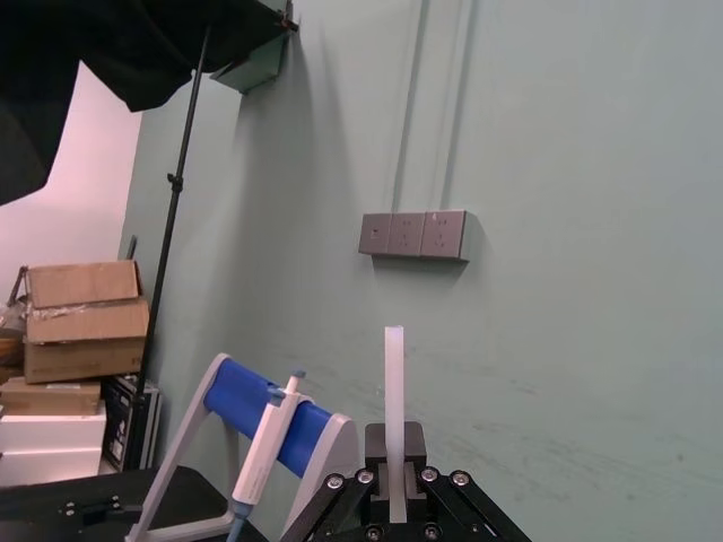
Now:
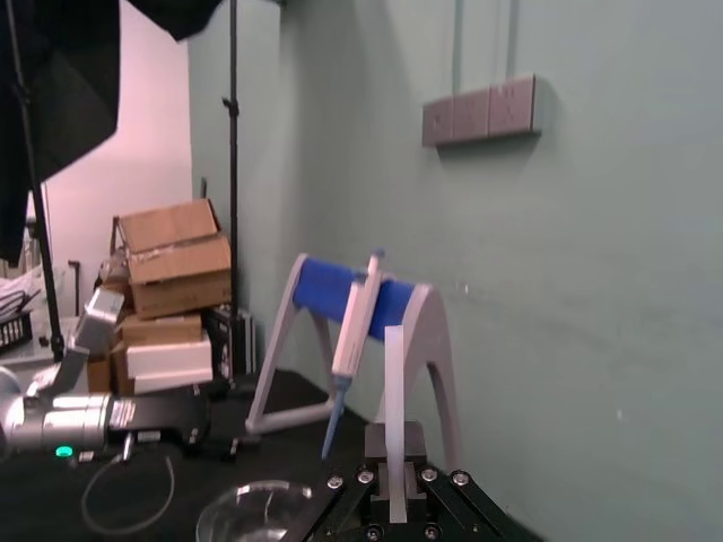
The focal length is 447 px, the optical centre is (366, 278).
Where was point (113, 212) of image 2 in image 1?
[23, 262]
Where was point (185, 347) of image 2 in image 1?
[75, 420]
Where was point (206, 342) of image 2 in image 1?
[101, 416]
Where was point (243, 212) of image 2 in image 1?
[170, 280]
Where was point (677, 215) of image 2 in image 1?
[579, 359]
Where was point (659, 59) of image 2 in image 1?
[568, 220]
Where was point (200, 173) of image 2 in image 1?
[131, 231]
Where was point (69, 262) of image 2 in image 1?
out of view
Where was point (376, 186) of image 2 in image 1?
[310, 281]
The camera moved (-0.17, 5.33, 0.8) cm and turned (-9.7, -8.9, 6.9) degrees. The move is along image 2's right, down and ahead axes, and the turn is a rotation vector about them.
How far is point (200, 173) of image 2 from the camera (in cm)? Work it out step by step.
Same point in image 1: (131, 231)
Lens distortion: small
Without the rotation = (131, 231) rotated by (9.7, 8.9, -6.9) degrees = (201, 182)
Parallax in y = 182 - 173 = 9 px, too small to triangulate
Depth ≈ 243.4 cm
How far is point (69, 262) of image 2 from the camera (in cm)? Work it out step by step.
Same point in image 1: out of view, so can't triangulate
Depth ≈ 232.9 cm
